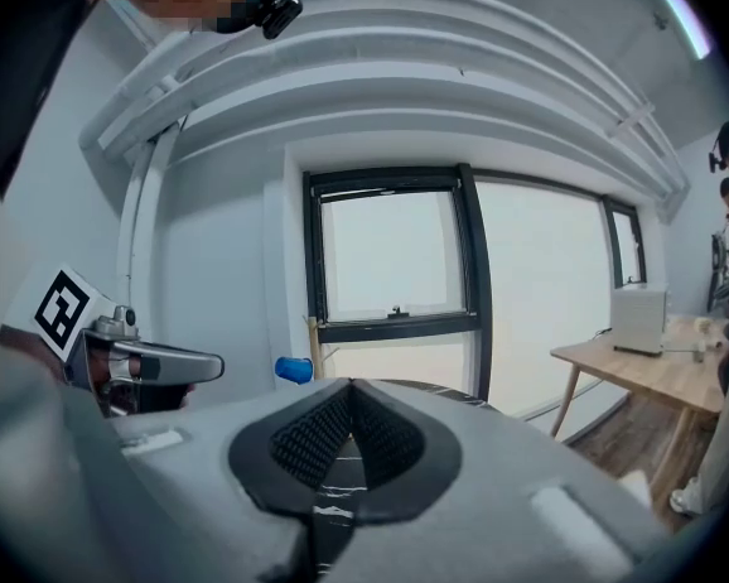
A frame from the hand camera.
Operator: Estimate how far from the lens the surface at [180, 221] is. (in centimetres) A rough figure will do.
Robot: 69 cm
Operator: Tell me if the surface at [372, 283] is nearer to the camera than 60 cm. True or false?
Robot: false
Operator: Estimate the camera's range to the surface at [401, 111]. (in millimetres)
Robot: 685 mm
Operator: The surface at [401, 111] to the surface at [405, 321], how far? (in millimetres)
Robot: 1049 mm
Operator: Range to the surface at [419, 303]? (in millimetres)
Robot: 1062 mm
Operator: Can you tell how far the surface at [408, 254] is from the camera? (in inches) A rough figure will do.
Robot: 41 in
